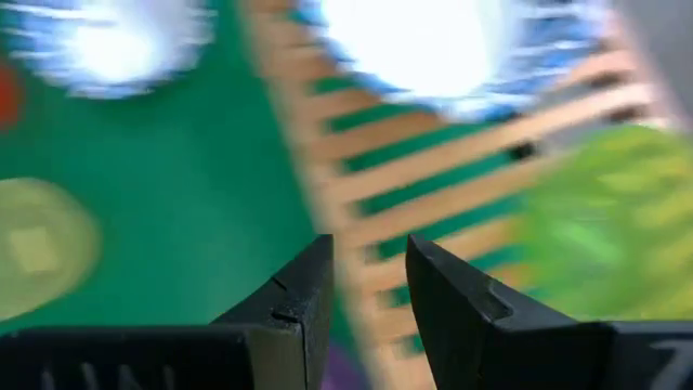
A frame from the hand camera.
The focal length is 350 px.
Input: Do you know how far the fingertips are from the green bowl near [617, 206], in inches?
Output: The gap is 6.1 inches.
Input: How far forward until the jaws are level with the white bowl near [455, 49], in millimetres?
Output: Estimated 147 millimetres.
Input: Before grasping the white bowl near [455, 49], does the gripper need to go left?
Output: no
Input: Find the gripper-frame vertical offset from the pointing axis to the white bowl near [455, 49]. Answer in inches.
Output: You'd move 2.6 inches up.
